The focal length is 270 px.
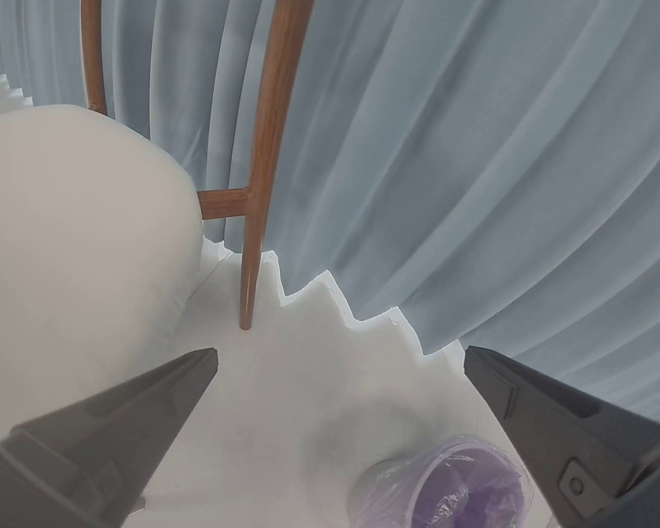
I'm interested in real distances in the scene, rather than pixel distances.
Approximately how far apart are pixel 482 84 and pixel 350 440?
691 mm

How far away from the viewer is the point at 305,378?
1.885 ft

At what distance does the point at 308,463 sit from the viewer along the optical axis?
471 millimetres

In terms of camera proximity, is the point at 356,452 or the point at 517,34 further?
the point at 356,452

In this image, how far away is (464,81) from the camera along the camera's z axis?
0.31 metres

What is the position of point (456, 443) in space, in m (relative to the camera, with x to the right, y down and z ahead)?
(0.192, 0.285, 0.354)

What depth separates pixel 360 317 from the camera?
0.66 meters

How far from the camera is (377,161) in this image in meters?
0.41

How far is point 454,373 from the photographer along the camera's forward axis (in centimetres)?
70.1

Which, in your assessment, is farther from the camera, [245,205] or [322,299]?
[322,299]

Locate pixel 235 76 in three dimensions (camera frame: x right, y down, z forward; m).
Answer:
(-0.150, -0.284, 0.332)

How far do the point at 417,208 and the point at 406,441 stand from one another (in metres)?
0.52

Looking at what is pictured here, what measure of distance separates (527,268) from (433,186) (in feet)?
0.75

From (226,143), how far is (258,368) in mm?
454

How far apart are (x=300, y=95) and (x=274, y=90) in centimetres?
18.0

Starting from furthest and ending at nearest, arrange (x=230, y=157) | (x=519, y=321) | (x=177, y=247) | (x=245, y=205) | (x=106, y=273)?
(x=519, y=321)
(x=230, y=157)
(x=245, y=205)
(x=177, y=247)
(x=106, y=273)

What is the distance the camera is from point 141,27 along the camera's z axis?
33.4 cm

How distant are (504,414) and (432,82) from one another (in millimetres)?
433

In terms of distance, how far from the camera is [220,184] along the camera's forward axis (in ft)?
1.60

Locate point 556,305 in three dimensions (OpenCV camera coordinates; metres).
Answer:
(0.476, 0.105, 0.458)

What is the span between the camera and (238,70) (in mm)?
325

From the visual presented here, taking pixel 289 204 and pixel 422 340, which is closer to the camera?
pixel 289 204

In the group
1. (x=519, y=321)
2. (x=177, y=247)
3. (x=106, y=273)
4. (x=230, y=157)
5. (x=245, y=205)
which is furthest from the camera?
(x=519, y=321)
